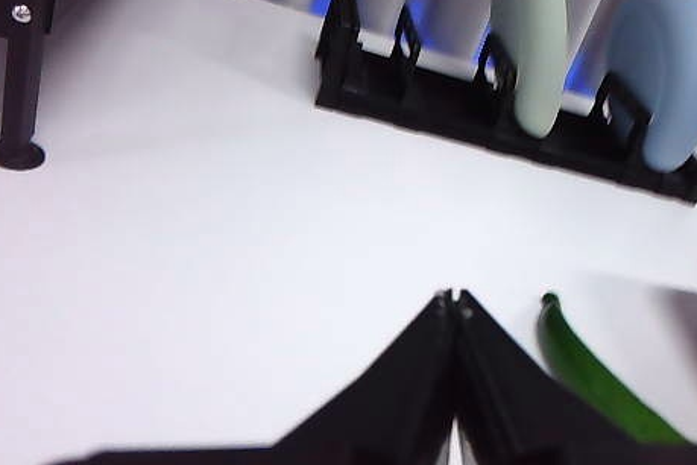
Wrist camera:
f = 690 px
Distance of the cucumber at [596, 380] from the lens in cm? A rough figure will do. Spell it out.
thirty-eight centimetres
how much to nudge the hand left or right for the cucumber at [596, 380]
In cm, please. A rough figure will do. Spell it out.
right by eight centimetres
